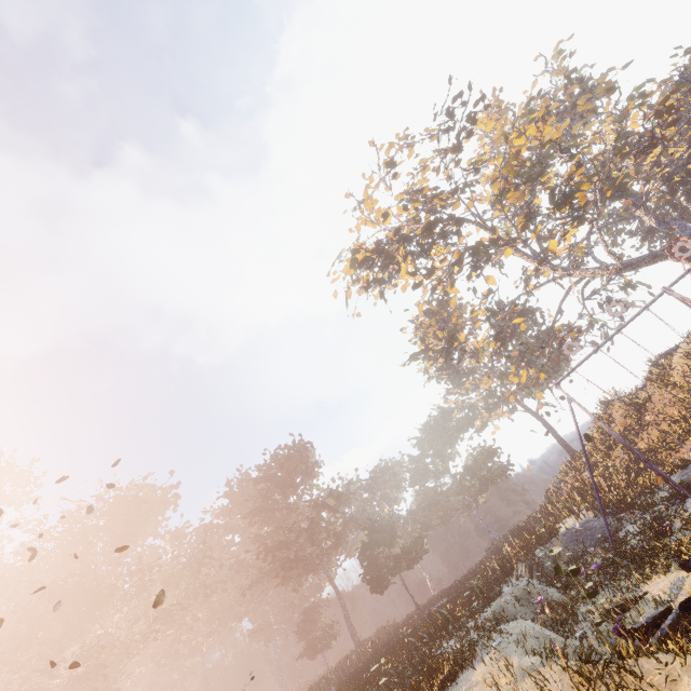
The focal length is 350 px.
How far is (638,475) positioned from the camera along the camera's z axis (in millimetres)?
22516

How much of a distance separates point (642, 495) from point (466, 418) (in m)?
31.6

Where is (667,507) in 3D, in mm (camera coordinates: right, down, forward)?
(13125, 6617, 14070)

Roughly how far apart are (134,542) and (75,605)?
495 inches

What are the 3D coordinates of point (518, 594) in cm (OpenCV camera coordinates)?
(725, 1042, 1446)

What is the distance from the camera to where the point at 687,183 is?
34094 millimetres

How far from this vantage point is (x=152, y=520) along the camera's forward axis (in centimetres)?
5556

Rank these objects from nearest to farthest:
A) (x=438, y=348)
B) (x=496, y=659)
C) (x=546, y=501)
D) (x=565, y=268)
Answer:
1. (x=496, y=659)
2. (x=565, y=268)
3. (x=546, y=501)
4. (x=438, y=348)

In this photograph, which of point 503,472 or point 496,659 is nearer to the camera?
point 496,659

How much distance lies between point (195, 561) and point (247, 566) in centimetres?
882

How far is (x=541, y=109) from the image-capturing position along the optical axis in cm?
3197

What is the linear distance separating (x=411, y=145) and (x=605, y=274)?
687 inches

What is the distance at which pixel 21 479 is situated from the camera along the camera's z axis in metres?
45.5

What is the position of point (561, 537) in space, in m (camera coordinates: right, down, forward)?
(11.42, 10.11, 18.23)

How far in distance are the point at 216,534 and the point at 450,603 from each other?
183 feet

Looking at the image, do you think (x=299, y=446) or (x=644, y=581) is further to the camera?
(x=299, y=446)

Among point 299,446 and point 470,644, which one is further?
point 299,446

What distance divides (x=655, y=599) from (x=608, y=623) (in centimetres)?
150

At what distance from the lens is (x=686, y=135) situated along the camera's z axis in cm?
4697

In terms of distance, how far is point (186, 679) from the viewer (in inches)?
2472

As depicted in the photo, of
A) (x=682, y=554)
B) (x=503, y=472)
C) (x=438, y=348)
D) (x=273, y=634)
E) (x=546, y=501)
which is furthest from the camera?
(x=273, y=634)

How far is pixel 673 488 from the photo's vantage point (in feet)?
47.3

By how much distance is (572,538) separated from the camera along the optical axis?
58.4 feet
